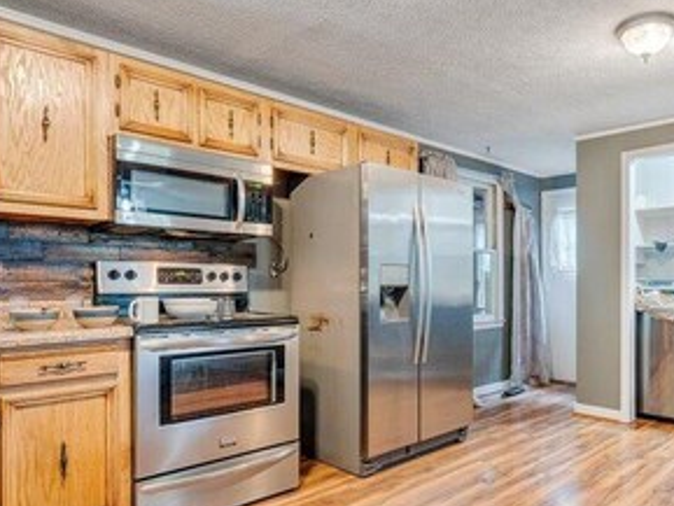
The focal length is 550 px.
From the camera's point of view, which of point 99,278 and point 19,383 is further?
point 99,278

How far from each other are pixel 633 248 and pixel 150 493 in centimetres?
359

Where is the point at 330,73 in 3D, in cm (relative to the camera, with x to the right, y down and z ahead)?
(2, -104, 344)

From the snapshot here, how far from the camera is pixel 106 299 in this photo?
3.14 m

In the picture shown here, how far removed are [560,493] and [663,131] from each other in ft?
9.25

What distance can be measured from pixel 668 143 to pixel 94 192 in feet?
12.2

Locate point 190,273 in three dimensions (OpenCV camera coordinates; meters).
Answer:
(-0.75, 0.13, 3.35)

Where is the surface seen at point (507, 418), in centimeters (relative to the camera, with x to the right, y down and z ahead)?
(143, 137, 429)

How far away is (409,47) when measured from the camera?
3.00 metres

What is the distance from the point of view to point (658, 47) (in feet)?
8.16

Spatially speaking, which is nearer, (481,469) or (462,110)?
(481,469)

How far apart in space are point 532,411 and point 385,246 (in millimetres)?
2289

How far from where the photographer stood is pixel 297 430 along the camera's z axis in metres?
3.09

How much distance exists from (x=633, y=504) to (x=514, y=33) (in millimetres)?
2448

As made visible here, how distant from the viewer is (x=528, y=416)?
4321 millimetres

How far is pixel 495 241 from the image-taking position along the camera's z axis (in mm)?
5281

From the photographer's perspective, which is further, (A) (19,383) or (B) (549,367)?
(B) (549,367)

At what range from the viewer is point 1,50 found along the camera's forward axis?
2.74m

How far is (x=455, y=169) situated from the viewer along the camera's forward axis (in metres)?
4.76

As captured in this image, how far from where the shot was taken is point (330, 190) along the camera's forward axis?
11.3 feet

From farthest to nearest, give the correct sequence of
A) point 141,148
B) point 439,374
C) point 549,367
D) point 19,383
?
point 549,367
point 439,374
point 141,148
point 19,383

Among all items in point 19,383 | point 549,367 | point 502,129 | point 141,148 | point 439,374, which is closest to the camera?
point 19,383

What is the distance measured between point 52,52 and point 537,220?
4.63 m
